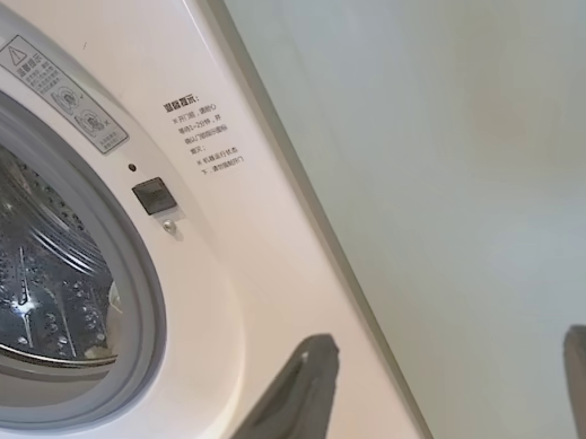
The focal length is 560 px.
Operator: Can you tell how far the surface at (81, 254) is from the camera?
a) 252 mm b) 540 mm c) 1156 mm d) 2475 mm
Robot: b)
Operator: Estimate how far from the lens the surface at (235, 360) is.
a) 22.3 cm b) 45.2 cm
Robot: b)
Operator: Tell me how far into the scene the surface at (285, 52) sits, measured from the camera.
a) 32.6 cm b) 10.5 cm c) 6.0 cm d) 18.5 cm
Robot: a)
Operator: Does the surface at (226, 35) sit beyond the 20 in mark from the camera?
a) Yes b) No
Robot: b)
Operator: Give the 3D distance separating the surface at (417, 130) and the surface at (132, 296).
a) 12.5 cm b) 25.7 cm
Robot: b)
